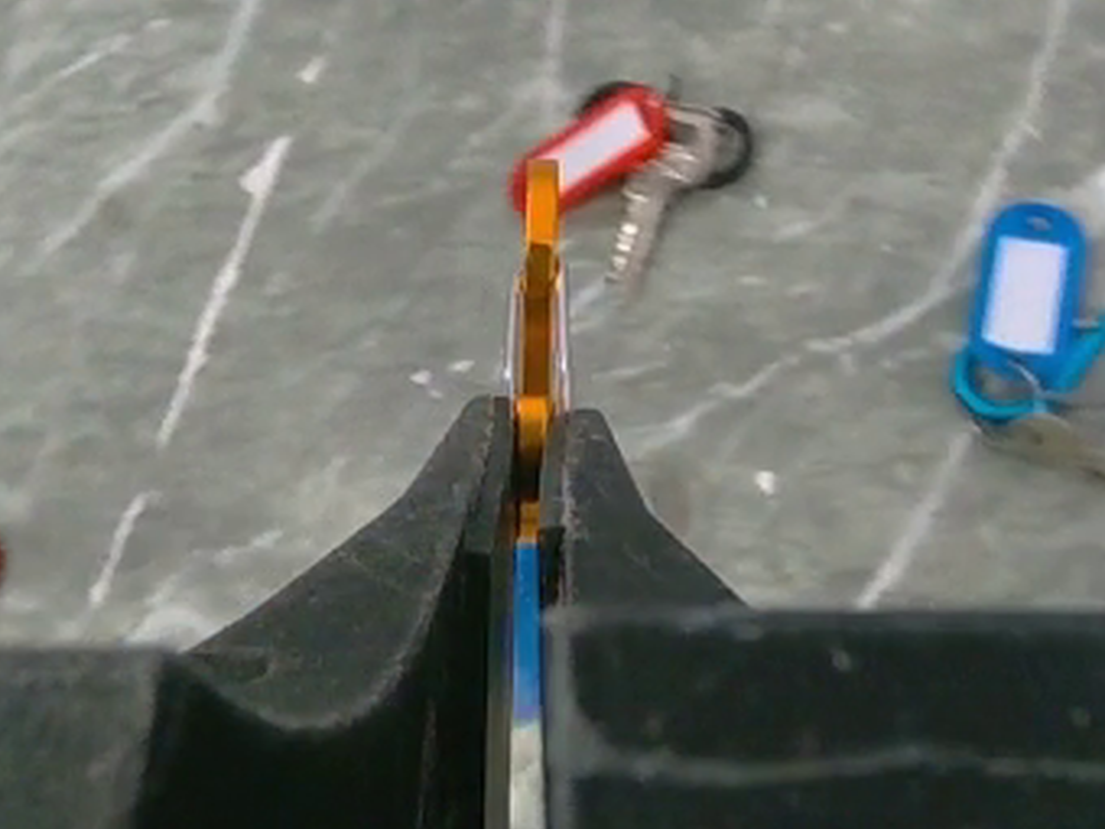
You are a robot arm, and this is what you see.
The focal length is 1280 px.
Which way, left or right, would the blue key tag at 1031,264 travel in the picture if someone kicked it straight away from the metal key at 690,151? Right
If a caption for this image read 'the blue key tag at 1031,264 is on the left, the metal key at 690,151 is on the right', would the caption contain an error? Yes
